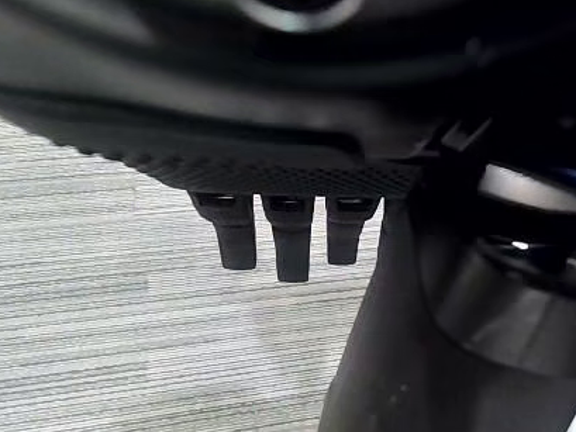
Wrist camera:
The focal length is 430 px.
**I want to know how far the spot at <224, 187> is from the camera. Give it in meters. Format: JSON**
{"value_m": 0.085}

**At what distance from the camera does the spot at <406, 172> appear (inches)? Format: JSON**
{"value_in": 2.7}

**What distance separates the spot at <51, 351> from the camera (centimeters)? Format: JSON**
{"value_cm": 53.7}

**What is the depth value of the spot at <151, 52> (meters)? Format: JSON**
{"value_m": 0.055}

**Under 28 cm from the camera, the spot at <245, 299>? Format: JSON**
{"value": false}

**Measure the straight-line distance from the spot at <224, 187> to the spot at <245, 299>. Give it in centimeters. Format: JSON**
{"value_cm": 48.7}

